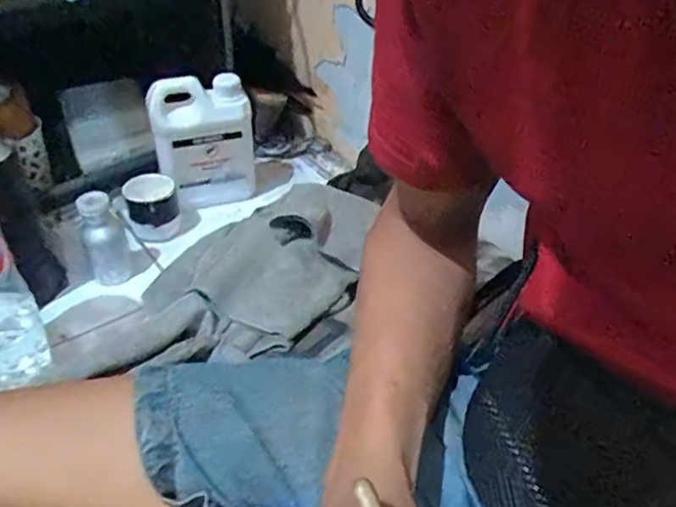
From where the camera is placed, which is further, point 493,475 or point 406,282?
point 406,282

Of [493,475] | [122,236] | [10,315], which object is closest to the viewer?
[493,475]

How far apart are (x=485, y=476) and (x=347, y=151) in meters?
0.649

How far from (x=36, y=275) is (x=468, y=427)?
1.779ft

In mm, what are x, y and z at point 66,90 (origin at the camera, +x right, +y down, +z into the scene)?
(-381, -228, 848)

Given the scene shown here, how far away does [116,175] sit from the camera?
840 millimetres

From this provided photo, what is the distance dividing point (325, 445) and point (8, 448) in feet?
0.620

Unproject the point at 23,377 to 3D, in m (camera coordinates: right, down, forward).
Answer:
(-0.310, 0.122, 0.594)

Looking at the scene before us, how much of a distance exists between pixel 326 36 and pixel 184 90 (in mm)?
235

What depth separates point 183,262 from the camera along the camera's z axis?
2.335 feet

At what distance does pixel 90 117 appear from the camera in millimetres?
839

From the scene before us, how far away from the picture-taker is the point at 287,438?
1.245ft

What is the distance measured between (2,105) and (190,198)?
0.779 ft

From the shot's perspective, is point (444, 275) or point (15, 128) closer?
point (444, 275)

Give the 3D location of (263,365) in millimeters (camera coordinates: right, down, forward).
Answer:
(-52, 78, 422)

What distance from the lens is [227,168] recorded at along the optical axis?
81.2 cm

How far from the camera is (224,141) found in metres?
0.790

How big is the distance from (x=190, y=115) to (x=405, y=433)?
57.7 centimetres

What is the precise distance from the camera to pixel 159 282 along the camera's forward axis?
70.0 cm

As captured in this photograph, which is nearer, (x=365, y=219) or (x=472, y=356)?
(x=472, y=356)

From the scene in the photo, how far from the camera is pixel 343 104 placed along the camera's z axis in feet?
2.959

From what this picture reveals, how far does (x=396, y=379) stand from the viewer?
0.357 meters

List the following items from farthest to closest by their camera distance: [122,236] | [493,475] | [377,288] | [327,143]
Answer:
[327,143] > [122,236] > [377,288] > [493,475]
